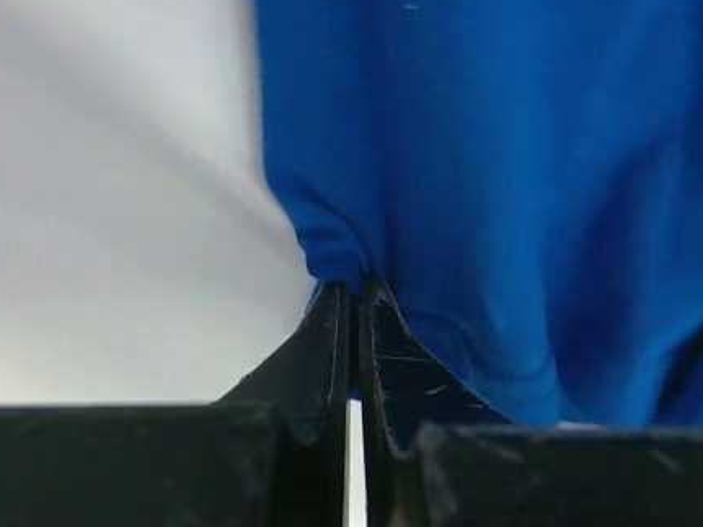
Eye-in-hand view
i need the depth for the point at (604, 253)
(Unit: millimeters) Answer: 154 mm
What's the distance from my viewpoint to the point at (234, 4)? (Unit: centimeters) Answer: 11.6 cm
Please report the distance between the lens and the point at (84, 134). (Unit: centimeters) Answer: 13.1 cm
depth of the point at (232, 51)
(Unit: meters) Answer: 0.122 m
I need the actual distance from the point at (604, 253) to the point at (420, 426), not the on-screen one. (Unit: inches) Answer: 3.9 in
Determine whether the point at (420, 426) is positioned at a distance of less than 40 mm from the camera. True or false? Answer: false
